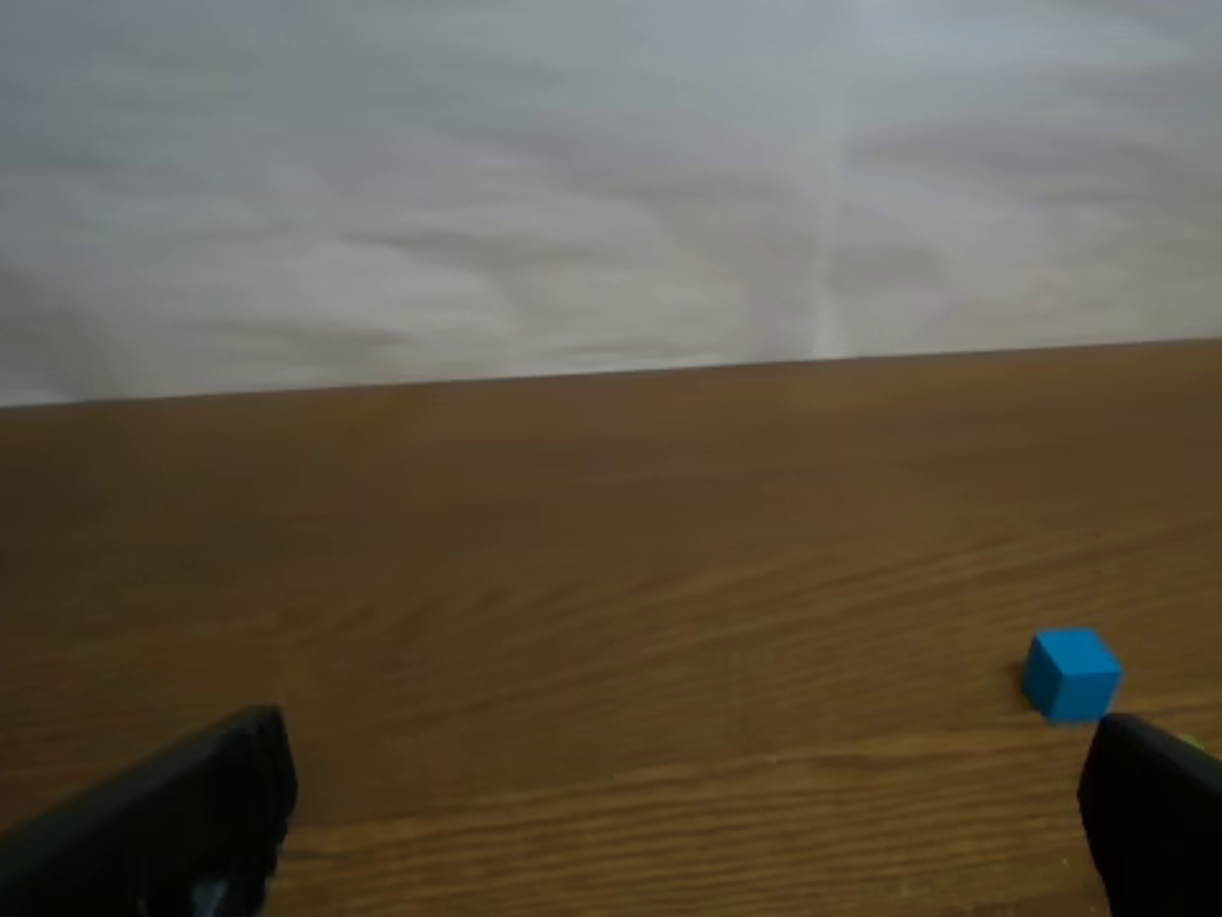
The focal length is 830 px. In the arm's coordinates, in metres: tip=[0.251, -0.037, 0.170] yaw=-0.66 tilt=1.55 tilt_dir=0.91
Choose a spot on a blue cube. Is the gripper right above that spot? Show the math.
Blue cube: pixel (1067, 673)
Where the gripper would land: below the picture
Gap right in the picture ≈ 0.153 m
Gap up in the picture ≈ 0.200 m
Picture right, in the arm's axes = (cos(yaw), sin(yaw)) = (cos(-0.66), sin(-0.66)) = (0.790, -0.613)
Picture up, in the arm's axes = (-sin(yaw), cos(yaw)) = (0.613, 0.790)
Move = gap right × picture right + gap up × picture up = 0.153 × (0.790, -0.613) + 0.200 × (0.613, 0.790) = (0.243, 0.064) m
Target = tip + move = (0.251, -0.037) + (0.243, 0.064) = (0.494, 0.027) m
Distance to move = √(0.243² + 0.064²) = 0.251 m
Lined up (within 0.02 m)? 0.251 ≥ 0.02, so no
